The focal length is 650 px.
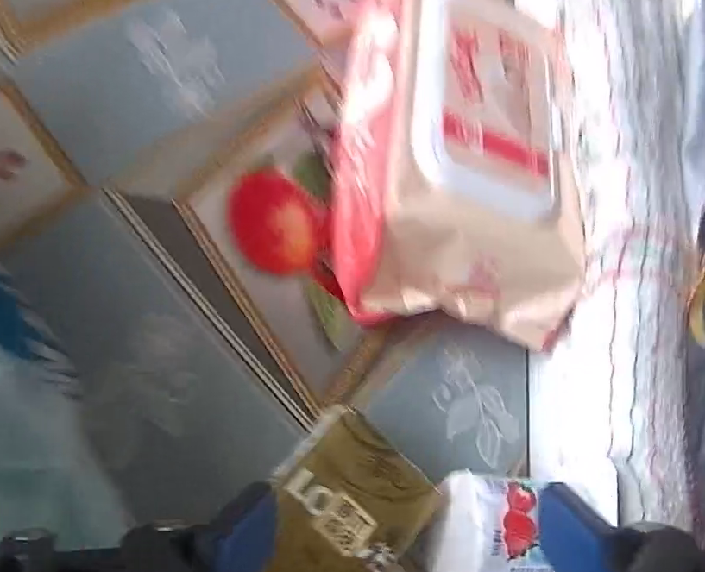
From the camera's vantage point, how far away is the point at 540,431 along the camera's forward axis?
29.0 centimetres

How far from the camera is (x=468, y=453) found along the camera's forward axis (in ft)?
0.910

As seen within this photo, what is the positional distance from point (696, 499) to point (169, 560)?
0.274 m

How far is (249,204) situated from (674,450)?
0.220 metres

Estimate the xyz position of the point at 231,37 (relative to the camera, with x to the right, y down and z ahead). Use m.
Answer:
(-0.059, -0.119, 0.290)

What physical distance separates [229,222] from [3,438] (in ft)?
0.476

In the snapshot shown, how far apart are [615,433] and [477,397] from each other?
6.6 cm

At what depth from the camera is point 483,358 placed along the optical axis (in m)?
0.299

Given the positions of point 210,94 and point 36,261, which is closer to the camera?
point 36,261

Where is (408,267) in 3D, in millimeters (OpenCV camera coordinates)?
(22, -7, 257)

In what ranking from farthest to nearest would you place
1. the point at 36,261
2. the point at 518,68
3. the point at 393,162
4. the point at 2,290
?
the point at 518,68
the point at 393,162
the point at 36,261
the point at 2,290

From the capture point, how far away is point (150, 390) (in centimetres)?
22.4

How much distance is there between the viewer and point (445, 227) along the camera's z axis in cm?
25.3

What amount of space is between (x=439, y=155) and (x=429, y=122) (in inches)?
0.61

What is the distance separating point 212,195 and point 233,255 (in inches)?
1.07

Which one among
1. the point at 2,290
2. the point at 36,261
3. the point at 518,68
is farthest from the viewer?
the point at 518,68

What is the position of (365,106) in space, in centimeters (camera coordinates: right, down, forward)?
(0.5, -7.6, 26.7)

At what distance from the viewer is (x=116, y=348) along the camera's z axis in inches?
8.78

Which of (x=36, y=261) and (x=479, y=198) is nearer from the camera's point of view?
(x=36, y=261)

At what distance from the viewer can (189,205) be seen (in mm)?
254

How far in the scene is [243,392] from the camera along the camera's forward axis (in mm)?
241

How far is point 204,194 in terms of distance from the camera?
0.259 m
